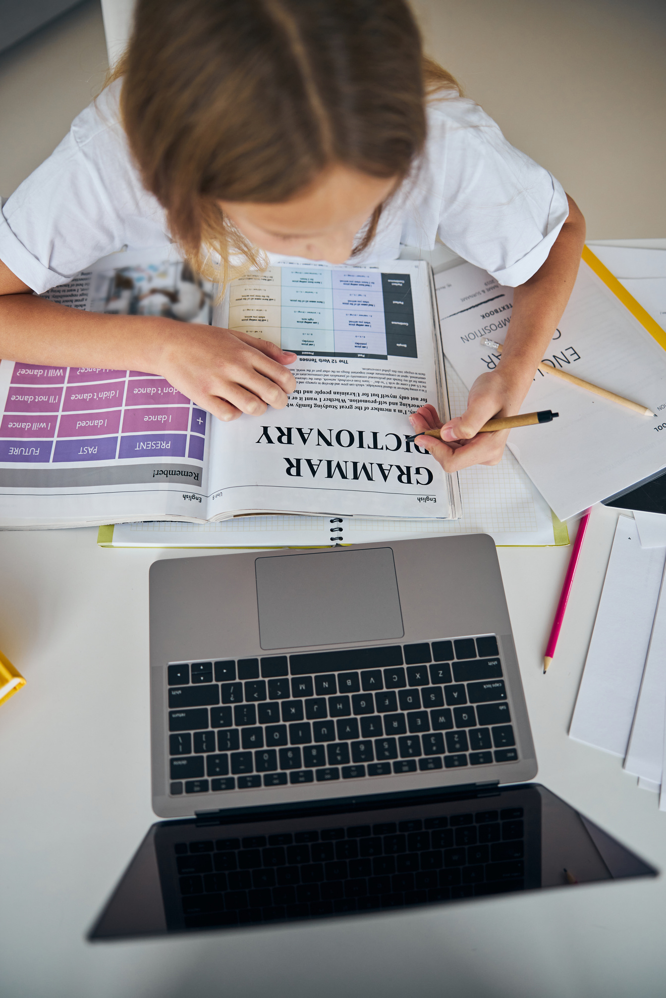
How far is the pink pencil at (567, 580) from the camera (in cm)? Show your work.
Opposite edges: (588, 508), (544, 673)
Real span across the view ≈ 15.4 cm
Span in pixels = √((588 - 544)² + (673 - 508)²) = 171 px
Focal length ≈ 600 px
Depth = focal length × real span / span in pixels = 600 × 15.4 / 171 = 54.0 cm
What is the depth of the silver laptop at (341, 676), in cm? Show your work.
Opposite edges: (151, 676), (519, 676)
Real span across the view ≈ 30.4 cm
Span in pixels = 519 - 151 = 368 px
Depth = focal length × real span / span in pixels = 600 × 30.4 / 368 = 49.6 cm
